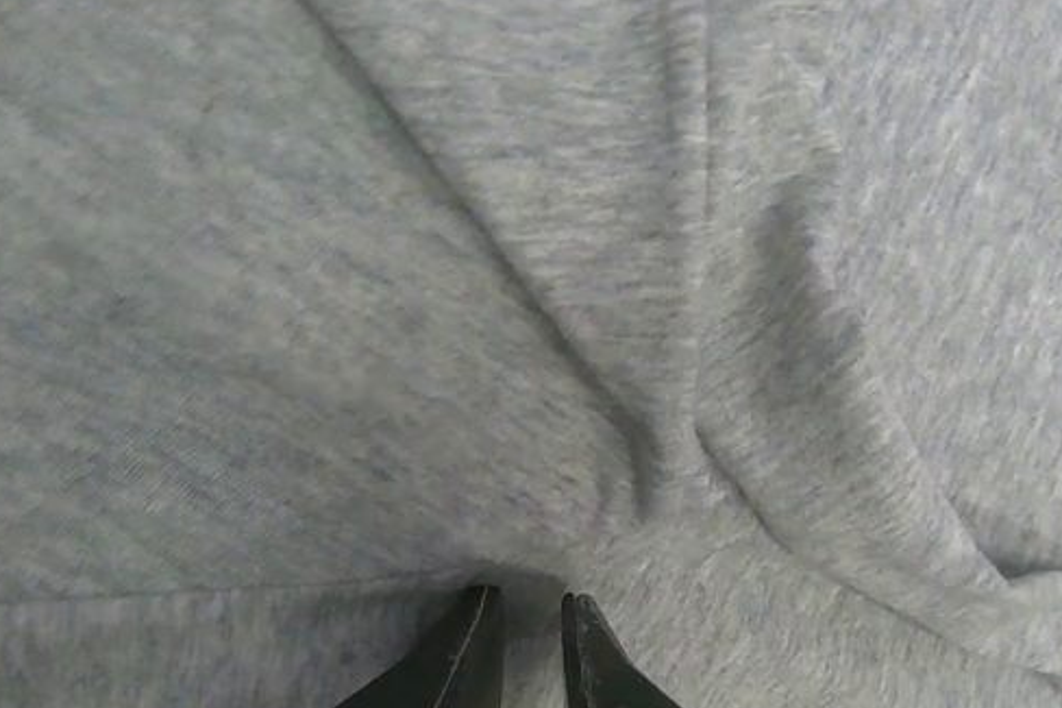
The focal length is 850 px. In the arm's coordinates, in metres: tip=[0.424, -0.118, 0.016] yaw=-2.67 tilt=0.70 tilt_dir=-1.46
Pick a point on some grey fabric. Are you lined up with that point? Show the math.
Grey fabric: pixel (327, 284)
Going straight down, the gripper lands at: (528, 611)
Offset right in the picture ≈ -0.031 m
Offset up in the picture ≈ 0.055 m
Picture right, in the arm's axes = (cos(yaw), sin(yaw)) = (cos(-2.67), sin(-2.67)) = (-0.891, -0.454)
Picture up, in the arm's axes = (-sin(yaw), cos(yaw)) = (0.454, -0.891)
Move = offset right · picture right + offset up · picture up = -0.031 · (-0.891, -0.454) + 0.055 · (0.454, -0.891) = (0.053, -0.035) m
Goal = tip + move = (0.424, -0.118) + (0.053, -0.035) = (0.477, -0.153) m
Distance to move = √(0.053² + (-0.035)²) = 0.064 m
Lined up (within 0.02 m)? 0.064 ≥ 0.02, so no
